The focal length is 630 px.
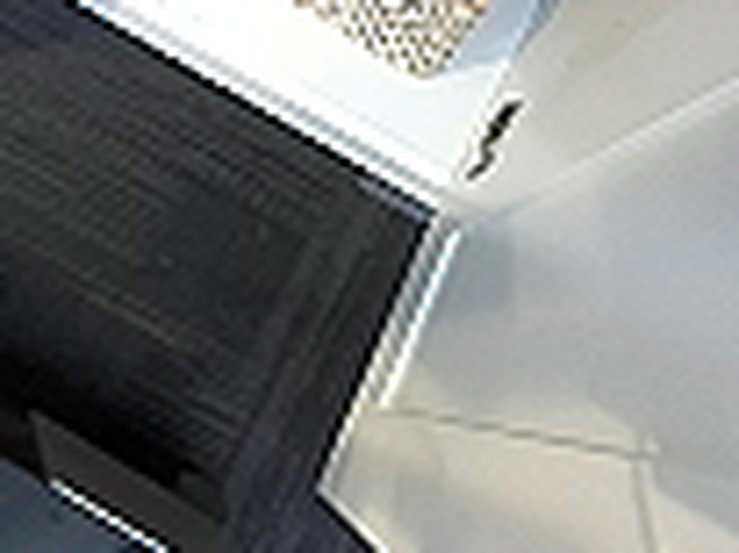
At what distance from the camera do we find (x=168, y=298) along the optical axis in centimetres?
75.5

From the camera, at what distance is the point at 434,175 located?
2.528 ft

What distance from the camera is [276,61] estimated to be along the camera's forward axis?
29.22 inches

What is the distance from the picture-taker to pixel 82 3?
772mm

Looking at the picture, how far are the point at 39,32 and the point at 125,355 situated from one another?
411mm

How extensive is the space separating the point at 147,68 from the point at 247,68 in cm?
14.6

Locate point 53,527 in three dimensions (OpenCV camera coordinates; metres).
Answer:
(-0.234, 0.186, 0.453)

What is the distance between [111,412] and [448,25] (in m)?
0.576

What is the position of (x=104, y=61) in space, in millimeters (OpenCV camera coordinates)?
(-331, -268, 773)

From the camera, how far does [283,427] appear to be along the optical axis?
2.511 ft

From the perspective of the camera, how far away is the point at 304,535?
2.470 feet

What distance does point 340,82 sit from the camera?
756 mm

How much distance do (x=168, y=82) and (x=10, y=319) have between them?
1.134ft

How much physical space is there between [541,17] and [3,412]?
0.715 meters

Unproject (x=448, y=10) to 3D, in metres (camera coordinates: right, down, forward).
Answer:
(0.080, -0.270, 0.644)

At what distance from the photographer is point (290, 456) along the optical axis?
76.1cm

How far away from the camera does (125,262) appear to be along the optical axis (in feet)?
2.456

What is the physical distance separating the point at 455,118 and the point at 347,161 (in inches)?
5.88
